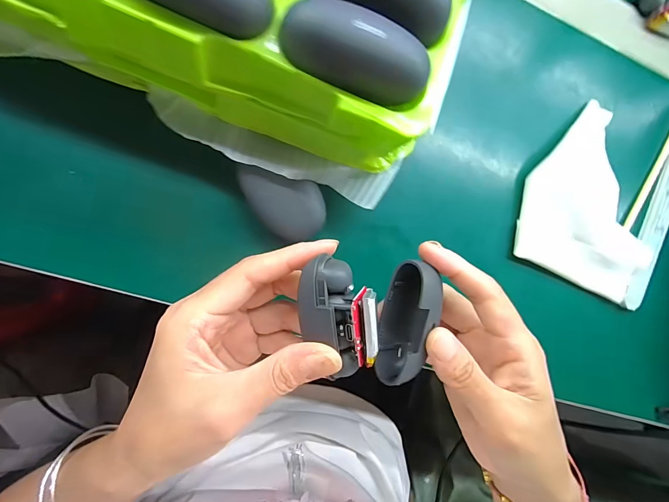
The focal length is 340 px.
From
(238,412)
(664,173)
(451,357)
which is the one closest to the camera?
(238,412)

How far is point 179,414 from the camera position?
0.167m

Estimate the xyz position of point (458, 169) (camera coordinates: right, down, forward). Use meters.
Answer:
(0.096, -0.063, 0.259)

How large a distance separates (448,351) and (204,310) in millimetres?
128

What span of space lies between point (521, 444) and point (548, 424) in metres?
0.024

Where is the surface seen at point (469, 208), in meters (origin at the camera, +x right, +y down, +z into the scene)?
(0.106, -0.034, 0.262)

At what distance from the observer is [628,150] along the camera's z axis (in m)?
0.310

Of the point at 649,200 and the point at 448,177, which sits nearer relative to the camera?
the point at 448,177

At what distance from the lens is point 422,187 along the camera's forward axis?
0.256m

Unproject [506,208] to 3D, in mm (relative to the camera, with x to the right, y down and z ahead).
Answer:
(137, -34, 266)

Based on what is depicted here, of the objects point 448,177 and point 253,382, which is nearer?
point 253,382

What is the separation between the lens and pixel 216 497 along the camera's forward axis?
0.308m

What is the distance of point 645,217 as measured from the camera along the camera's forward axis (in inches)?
11.42

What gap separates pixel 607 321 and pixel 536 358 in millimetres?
194

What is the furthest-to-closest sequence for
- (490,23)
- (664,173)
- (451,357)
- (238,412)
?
(664,173), (490,23), (451,357), (238,412)

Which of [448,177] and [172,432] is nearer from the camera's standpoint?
[172,432]

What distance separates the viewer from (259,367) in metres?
0.171

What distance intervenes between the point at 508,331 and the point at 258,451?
26.9cm

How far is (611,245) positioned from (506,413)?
204 millimetres

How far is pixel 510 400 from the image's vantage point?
179 mm

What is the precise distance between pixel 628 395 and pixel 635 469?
4.680ft

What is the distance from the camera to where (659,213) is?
288mm

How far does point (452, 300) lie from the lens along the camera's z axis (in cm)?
21.2
